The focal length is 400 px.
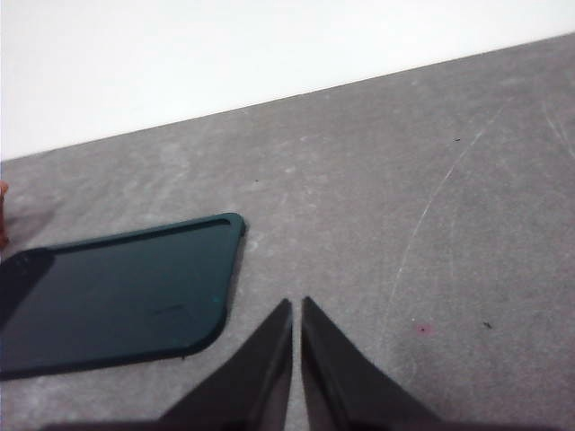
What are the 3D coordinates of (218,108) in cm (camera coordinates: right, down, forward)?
(-13.1, -18.4, 70.2)

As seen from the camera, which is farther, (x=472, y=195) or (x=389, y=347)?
(x=472, y=195)

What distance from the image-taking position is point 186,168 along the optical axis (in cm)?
54.1

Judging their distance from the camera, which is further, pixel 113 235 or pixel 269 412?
pixel 113 235

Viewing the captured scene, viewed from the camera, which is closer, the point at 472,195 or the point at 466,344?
the point at 466,344

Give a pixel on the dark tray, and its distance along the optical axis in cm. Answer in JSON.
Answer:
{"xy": [118, 291], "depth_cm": 34.6}

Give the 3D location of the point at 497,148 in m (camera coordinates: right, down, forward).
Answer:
(0.199, -0.065, 0.399)

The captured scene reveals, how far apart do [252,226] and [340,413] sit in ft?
1.059

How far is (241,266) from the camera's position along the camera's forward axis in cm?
34.0

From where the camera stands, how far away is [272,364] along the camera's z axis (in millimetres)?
84

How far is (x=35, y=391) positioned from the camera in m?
0.278

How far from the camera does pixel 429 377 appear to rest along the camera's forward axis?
220 mm

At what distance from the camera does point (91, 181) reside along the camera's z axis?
0.579 m

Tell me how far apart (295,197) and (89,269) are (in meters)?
0.209

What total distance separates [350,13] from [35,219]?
1.733ft

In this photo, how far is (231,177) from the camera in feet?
1.599

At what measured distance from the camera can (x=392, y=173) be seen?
407 millimetres

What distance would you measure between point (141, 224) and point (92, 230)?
0.062m
